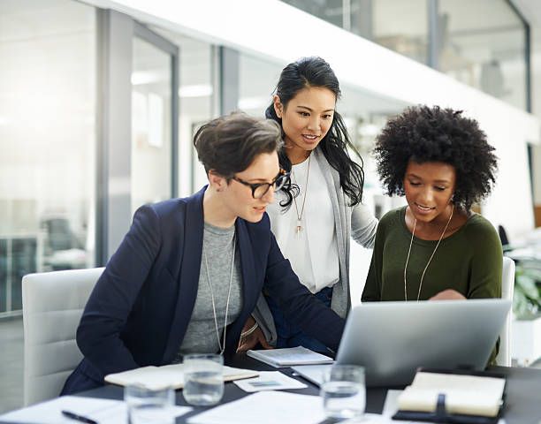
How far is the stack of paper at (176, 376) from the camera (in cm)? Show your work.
Endpoints: (107, 383), (254, 370)
Physical size ≈ 31.7 cm
Apparent size = sqrt((254 - 107)^2 + (383 - 370)^2) = 148 px
Focal length ≈ 720 px
Distance = focal length * physical size / apparent size = 720 * 31.7 / 148 = 154.2 cm
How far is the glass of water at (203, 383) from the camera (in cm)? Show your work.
Endpoints: (203, 354), (203, 406)
Physical size ≈ 10.3 cm
Apparent size = 406 - 354 = 52 px
Distance = focal length * physical size / apparent size = 720 * 10.3 / 52 = 142.6 cm
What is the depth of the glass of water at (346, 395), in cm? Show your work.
Endpoints: (343, 364), (343, 418)
Physical size ≈ 9.9 cm
Apparent size = 418 - 364 = 54 px
Distance = focal length * physical size / apparent size = 720 * 9.9 / 54 = 132.0 cm
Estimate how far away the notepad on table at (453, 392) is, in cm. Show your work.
Endpoints: (399, 396), (502, 403)
Physical size ≈ 19.7 cm
Apparent size = sqrt((502 - 399)^2 + (403 - 396)^2) = 103 px
Distance = focal length * physical size / apparent size = 720 * 19.7 / 103 = 137.7 cm
